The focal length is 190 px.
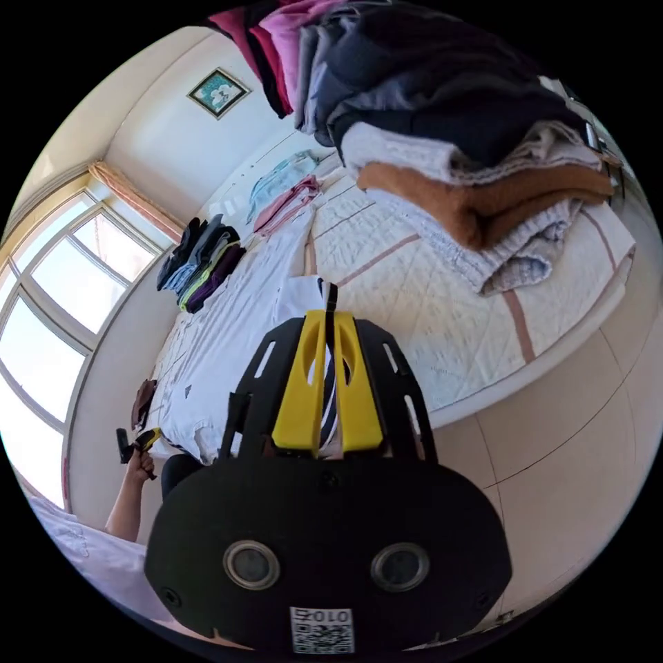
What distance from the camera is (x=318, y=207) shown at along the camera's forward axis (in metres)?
0.52

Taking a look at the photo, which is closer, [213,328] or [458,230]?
[458,230]

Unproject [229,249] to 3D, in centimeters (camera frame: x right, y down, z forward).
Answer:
(-48.9, -42.5, 78.9)

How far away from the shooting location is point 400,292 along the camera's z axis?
0.632 feet

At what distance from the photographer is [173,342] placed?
3.088 ft

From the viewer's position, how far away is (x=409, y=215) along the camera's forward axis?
197 millimetres

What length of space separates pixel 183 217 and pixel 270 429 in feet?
9.55

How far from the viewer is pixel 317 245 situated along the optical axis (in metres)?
0.37

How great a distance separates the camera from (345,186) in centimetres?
49.9

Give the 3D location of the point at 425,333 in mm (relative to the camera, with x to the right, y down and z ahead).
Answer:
(85, -5, 169)

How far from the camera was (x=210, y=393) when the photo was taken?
1.113ft

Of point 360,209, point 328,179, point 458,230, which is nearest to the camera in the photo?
point 458,230

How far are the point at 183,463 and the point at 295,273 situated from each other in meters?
0.58

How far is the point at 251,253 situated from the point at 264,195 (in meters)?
1.23

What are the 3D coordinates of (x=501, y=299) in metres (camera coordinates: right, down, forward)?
(0.152, -0.036, 0.134)

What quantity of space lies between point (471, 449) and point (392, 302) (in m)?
0.69

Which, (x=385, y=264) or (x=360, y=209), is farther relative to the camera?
(x=360, y=209)

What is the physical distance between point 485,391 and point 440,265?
137 millimetres

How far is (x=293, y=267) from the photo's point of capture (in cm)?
36.7

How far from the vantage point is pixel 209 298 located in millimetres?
651

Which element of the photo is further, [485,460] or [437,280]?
[485,460]

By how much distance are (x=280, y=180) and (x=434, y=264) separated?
6.019 feet

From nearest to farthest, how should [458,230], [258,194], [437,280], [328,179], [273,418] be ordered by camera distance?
[273,418]
[458,230]
[437,280]
[328,179]
[258,194]
